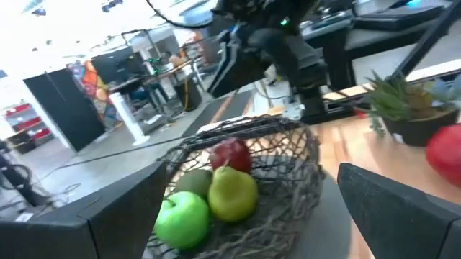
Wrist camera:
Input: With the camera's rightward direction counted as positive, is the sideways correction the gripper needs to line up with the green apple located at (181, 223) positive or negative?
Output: Negative
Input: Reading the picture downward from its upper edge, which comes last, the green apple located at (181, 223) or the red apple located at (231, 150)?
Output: The green apple
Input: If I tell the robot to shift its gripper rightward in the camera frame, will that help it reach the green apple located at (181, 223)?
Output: No
